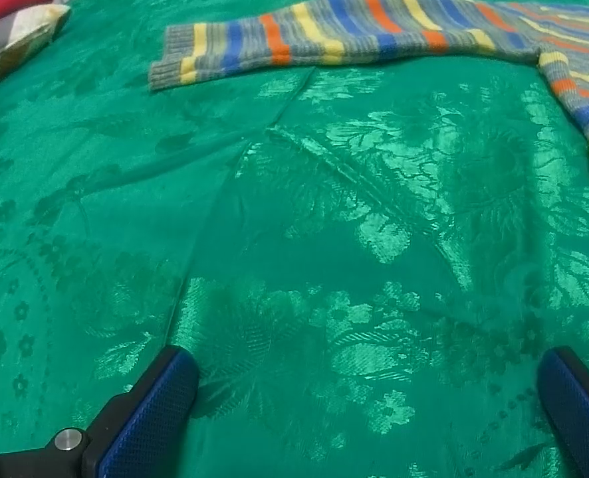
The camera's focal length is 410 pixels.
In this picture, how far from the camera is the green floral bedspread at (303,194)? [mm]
The green floral bedspread at (303,194) sits about 142 mm away.

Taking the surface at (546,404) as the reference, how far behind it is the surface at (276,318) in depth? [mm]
31 mm farther.

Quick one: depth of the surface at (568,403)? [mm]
It's 71 mm away.

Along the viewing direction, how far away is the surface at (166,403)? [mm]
Close to 88 mm.

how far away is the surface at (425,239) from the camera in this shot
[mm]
Estimated at 120 mm.

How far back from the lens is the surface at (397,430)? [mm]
Looks like 85 mm.

